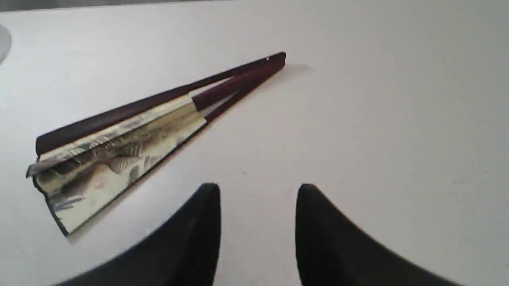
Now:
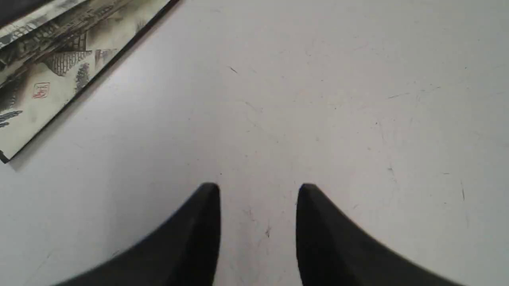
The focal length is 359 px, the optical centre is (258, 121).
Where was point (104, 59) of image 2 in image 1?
[151, 163]
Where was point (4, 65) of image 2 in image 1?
[79, 164]
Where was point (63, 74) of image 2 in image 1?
[120, 172]
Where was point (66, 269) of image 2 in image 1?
out of view
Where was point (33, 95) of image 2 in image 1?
[95, 187]
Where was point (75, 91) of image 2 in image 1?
[127, 185]
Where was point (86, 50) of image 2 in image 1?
[139, 156]
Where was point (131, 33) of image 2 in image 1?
[173, 145]
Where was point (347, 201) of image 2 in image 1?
hidden
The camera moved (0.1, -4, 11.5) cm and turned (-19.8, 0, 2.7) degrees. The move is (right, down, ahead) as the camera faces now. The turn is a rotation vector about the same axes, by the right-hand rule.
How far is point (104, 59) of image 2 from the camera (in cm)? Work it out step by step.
Same point in image 1: (151, 163)
Lens distortion: small
Corrected for the turn = (151, 163) rotated by (19.8, 0, -2.7) degrees = (148, 43)
Disparity in x = 148 - 104 = 44 px
Pixels from centre = 148 - 258 = -110 px
Depth = (focal length · move right - pixels from centre · move ahead) / disparity = (359 · 0.1 - (-110) · 11.5) / 44 = (35.9 - (-1265)) / 44 = 1300.9 / 44 = 29.6 cm
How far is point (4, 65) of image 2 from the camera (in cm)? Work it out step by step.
Same point in image 1: (79, 164)
Lens distortion: small
Corrected for the turn = (79, 164) rotated by (19.8, 0, -2.7) degrees = (76, 47)
Disparity in x = 76 - 4 = 72 px
Pixels from centre = 76 - 258 = -182 px
Depth = (focal length · move right - pixels from centre · move ahead) / disparity = (359 · 0.1 - (-182) · 11.5) / 72 = (35.9 - (-2093)) / 72 = 2128.9 / 72 = 29.6 cm
